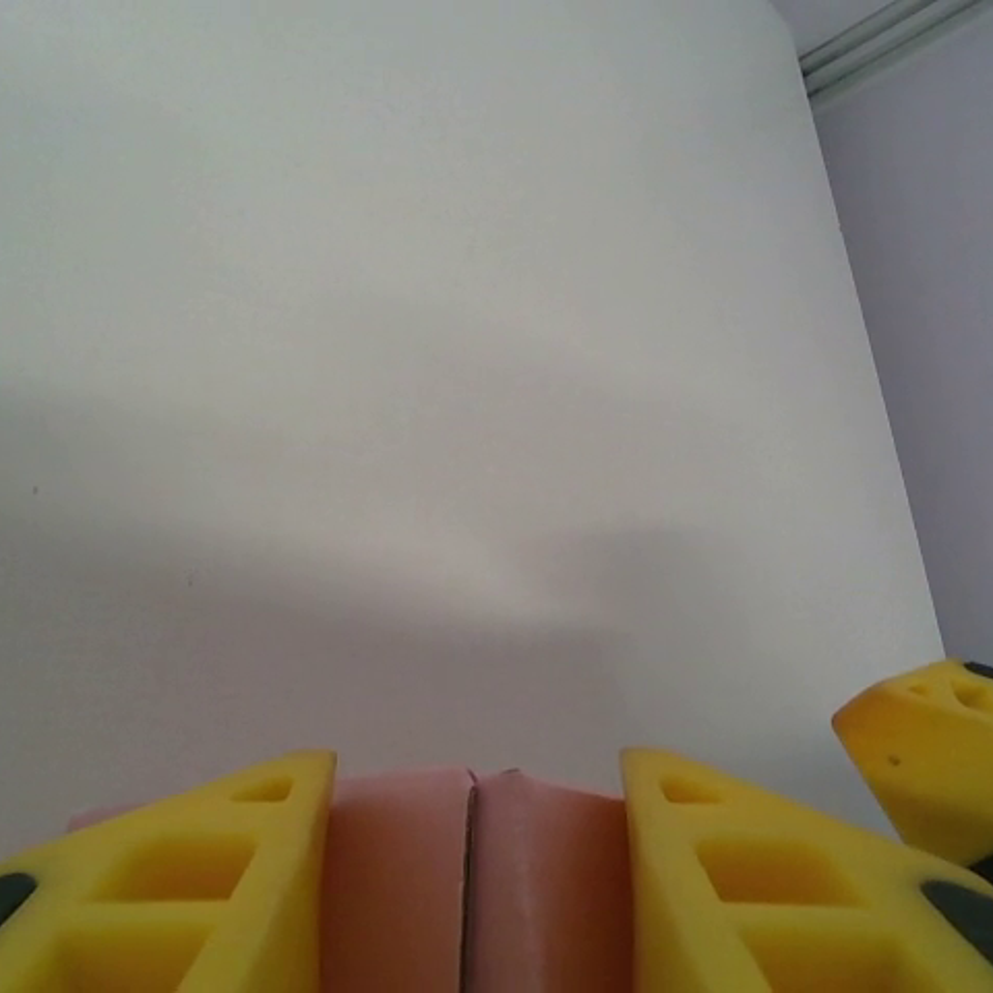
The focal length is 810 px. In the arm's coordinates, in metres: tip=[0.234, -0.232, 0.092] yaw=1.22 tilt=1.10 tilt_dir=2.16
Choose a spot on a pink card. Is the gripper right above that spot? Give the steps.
Pink card: pixel (400, 869)
Spot straight below the gripper: (492, 797)
Offset right in the picture ≈ -0.018 m
Offset up in the picture ≈ -0.007 m
Picture right, in the arm's axes = (cos(yaw), sin(yaw)) = (cos(1.22), sin(1.22)) = (0.344, 0.939)
Picture up, in the arm's axes = (-sin(yaw), cos(yaw)) = (-0.939, 0.344)
Move = offset right × picture right + offset up × picture up = -0.018 × (0.344, 0.939) + (-0.007) × (-0.939, 0.344) = (0.000, -0.019) m
New position = tip + move = (0.234, -0.232) + (0.000, -0.019) = (0.234, -0.251) m
Distance to move = √(0.000² + (-0.019)²) = 0.019 m
Lined up (within 0.02 m)? 0.019 < 0.02, so yes
